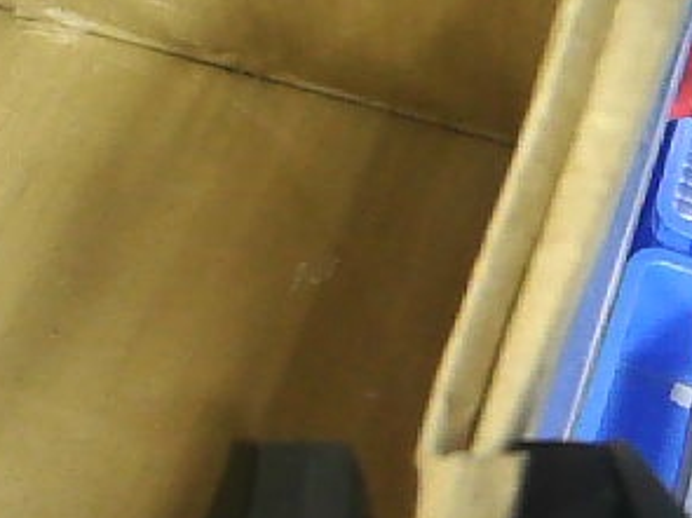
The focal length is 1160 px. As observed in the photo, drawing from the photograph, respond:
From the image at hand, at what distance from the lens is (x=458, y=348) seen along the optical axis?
0.363 ft

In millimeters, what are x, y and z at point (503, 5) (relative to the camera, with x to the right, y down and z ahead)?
(40, -64, 289)

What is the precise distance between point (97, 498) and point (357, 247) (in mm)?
96

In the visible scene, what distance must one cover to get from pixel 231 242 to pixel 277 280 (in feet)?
0.060

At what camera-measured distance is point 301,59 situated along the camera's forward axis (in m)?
0.341

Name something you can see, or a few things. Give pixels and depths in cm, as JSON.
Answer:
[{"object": "carton", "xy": [22, 151], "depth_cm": 34.9}]

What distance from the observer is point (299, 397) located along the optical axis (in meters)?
0.313

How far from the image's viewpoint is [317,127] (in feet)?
1.136

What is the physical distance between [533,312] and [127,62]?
27.4cm

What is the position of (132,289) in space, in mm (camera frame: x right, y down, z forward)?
(-59, 8, 329)

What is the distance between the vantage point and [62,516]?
304mm

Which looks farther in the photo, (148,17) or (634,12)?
(148,17)

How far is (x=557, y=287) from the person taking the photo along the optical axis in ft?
0.356

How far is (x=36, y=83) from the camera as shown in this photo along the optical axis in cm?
35.9

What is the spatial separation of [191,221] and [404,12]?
0.087 m

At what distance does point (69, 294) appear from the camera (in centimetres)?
32.9

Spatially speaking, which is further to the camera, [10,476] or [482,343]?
[10,476]

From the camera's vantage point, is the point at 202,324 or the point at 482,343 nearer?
the point at 482,343
